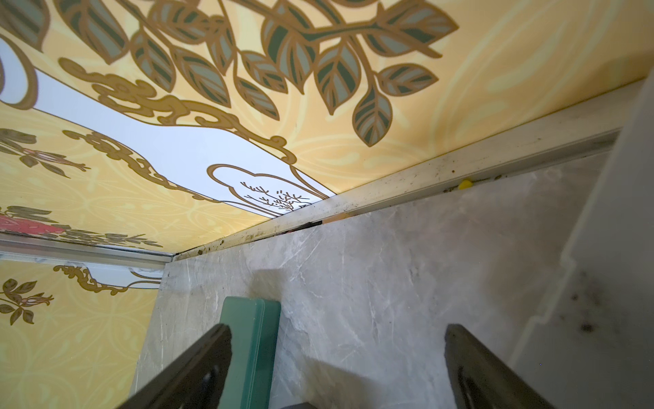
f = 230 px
In this image, the depth of pixel x=460, y=280 is roughly 12.0 cm.
In this image, the depth of pixel x=218, y=121 is roughly 15.8 cm.
In this image, the depth of pixel x=105, y=379 is roughly 50.9 cm.
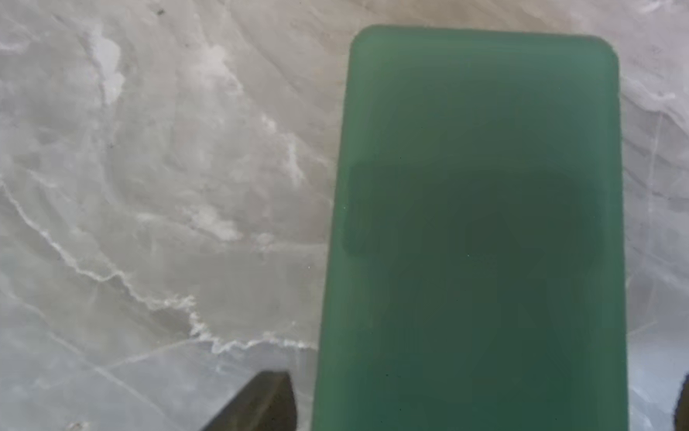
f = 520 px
In this image, the depth of pixel x=175, y=21 is roughly 16.8 cm.
In this image, the depth of pixel x=670, y=244 is roughly 13.0 cm.
In this image, the depth of pixel x=205, y=149 is roughly 16.3 cm.
